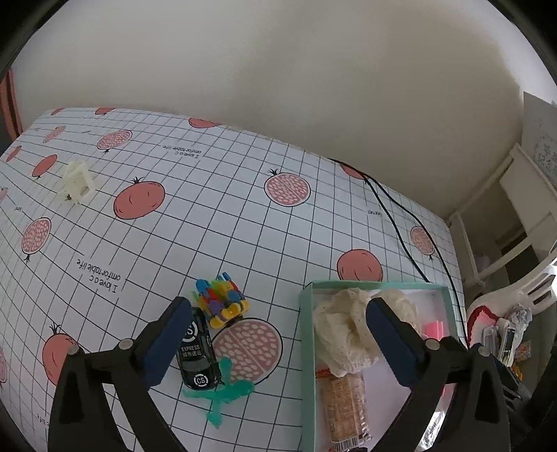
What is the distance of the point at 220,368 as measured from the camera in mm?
146

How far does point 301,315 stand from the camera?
198 mm

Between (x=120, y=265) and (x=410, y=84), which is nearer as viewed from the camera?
(x=120, y=265)

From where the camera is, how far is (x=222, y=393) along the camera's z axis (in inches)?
5.43

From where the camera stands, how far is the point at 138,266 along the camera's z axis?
0.18 m

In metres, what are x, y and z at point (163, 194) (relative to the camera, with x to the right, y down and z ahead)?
(-0.141, -0.057, 0.237)

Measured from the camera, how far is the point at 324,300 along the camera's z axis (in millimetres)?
206

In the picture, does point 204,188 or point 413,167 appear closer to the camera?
point 204,188

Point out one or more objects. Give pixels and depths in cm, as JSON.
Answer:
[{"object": "black toy car", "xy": [197, 350], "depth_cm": 13.9}]

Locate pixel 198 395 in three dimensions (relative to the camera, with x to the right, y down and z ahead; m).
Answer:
(-0.066, 0.132, 0.138)

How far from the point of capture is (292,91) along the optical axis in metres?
0.34

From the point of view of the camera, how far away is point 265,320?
192 mm

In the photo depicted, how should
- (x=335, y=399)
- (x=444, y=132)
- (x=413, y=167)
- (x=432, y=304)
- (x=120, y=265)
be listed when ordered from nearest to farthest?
(x=335, y=399) → (x=120, y=265) → (x=432, y=304) → (x=444, y=132) → (x=413, y=167)

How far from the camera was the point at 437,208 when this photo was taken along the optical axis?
45.1cm

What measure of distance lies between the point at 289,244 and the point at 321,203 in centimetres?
8.9

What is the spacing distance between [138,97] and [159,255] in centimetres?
47.1

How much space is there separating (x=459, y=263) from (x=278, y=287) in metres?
0.46

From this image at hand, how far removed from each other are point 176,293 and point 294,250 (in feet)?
0.44
